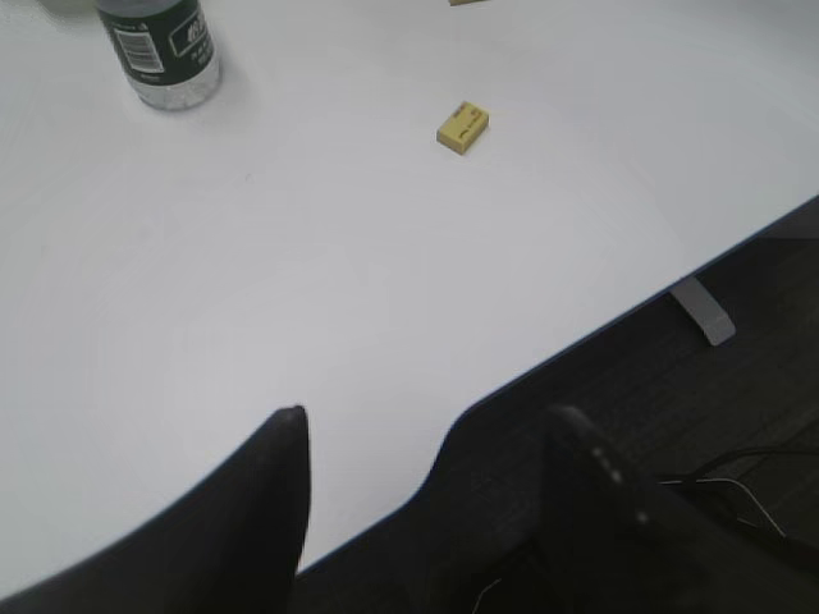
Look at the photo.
* **the yellow eraser at (467, 122) offset left or right of the jaws:** 33 mm to the right
* **wrist image vertical delta from the tool axis to the yellow eraser at (467, 122):** 28 mm up
* **jaw tips to the yellow eraser at (467, 122) forward along the gripper's pointing direction:** 314 mm
